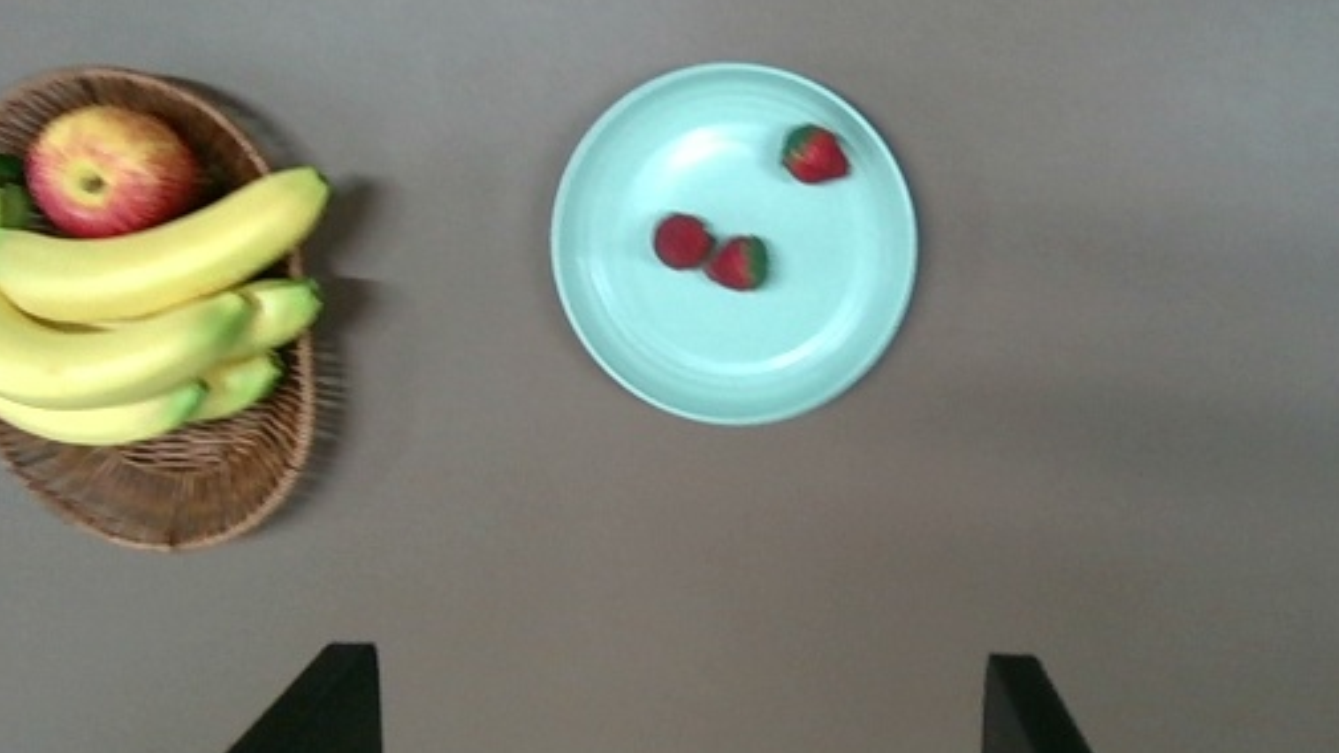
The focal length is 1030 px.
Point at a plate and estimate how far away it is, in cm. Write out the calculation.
Pixel: (719, 353)
Endpoints: (552, 243), (916, 243)
Span in the image = 916 - 552 = 364 px
True span ≈ 20.0 cm
Distance = focal length * true span / span in the image = 1030 * 20.0 / 364 = 56.6 cm
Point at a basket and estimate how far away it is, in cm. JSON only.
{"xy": [194, 486], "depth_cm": 62.0}
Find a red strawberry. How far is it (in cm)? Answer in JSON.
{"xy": [812, 155], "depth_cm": 54.4}
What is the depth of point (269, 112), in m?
0.581
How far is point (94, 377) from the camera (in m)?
0.512
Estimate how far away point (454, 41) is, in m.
0.570
